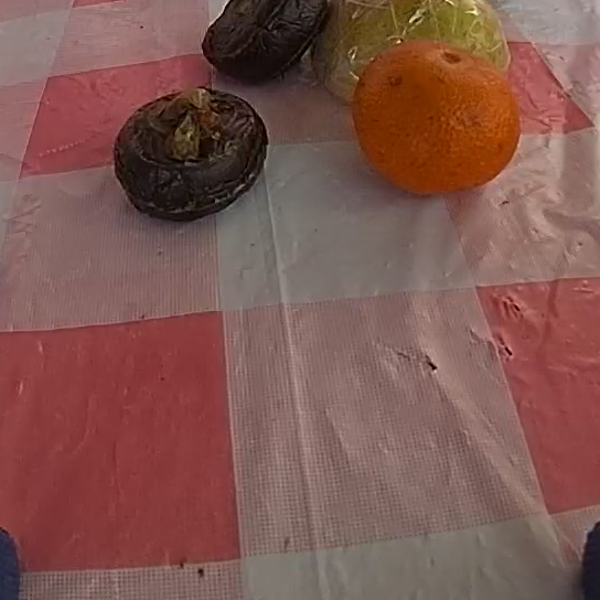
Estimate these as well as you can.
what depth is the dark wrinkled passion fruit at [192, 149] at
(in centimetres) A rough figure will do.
Roughly 15 cm from the viewpoint.
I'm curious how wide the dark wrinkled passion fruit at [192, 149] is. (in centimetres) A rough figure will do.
Somewhere near 4 cm.
